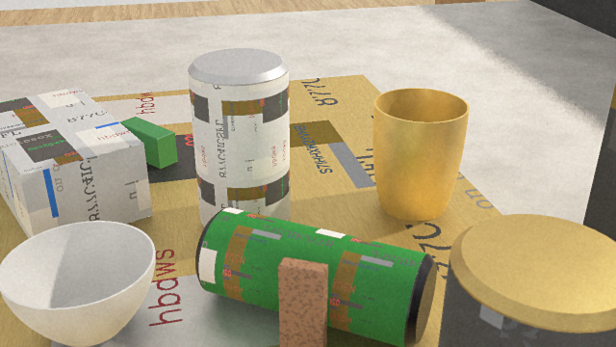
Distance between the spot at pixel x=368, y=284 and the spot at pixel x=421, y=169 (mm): 136 millimetres
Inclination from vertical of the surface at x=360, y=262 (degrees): 66°
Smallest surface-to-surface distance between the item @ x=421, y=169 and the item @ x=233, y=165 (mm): 63 millimetres
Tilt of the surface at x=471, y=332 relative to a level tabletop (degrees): 90°
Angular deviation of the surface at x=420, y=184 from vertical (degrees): 7°
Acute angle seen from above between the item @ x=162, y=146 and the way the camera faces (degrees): 50°
